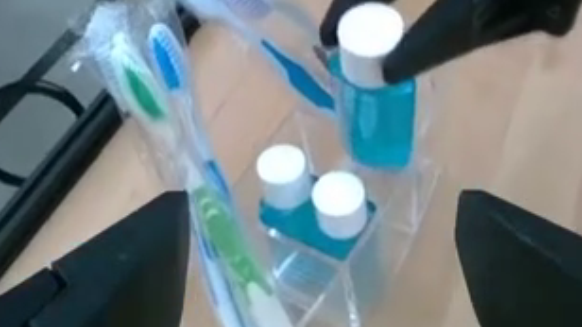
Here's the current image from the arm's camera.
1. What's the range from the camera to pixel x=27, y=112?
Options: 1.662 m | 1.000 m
1.662 m
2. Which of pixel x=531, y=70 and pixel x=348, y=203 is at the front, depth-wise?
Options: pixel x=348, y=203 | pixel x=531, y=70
pixel x=348, y=203
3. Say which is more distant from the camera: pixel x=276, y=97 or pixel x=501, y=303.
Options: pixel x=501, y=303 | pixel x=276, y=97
pixel x=276, y=97
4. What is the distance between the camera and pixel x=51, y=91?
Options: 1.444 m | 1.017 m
1.444 m
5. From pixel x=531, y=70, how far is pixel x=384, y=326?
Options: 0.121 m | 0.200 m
0.200 m
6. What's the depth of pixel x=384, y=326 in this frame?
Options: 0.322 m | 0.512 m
0.322 m
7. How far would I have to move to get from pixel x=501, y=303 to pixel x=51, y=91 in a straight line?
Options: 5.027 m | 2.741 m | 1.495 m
1.495 m
